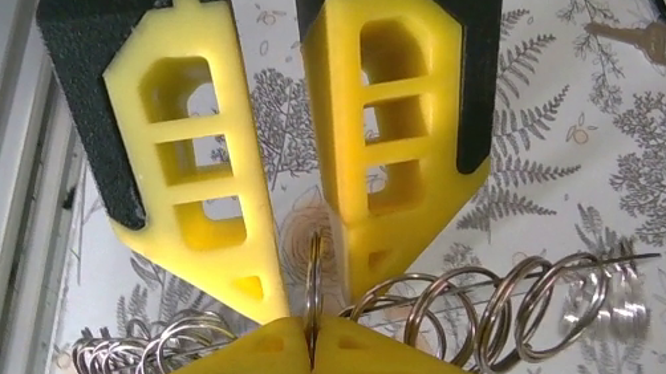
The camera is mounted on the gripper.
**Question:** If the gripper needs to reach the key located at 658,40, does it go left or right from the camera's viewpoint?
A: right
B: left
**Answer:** A

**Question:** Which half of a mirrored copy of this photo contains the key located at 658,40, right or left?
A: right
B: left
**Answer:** B

